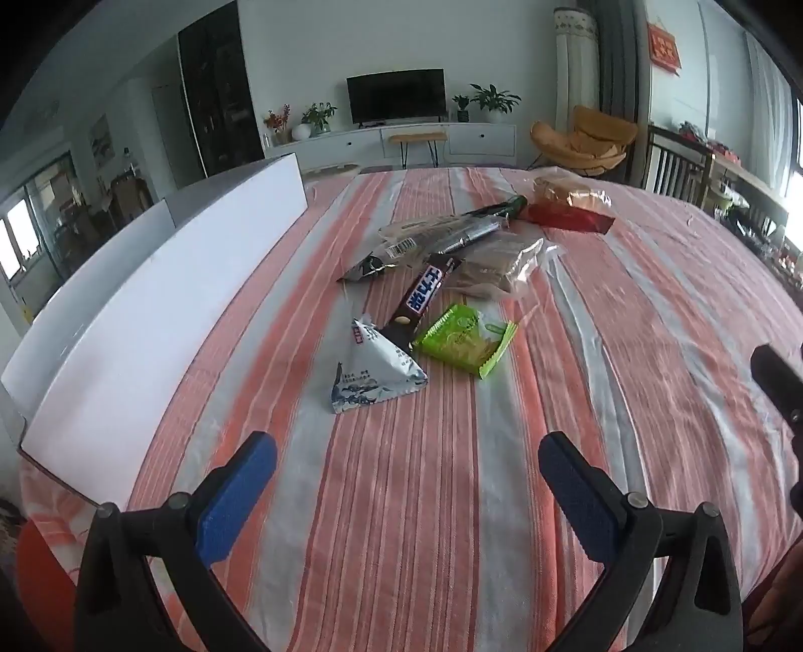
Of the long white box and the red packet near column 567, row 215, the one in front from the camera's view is the long white box.
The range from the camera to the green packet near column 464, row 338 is 208 mm.
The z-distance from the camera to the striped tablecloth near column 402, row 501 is 145 mm.
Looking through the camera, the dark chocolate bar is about 221 mm away.
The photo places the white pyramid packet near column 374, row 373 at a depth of 181 mm.
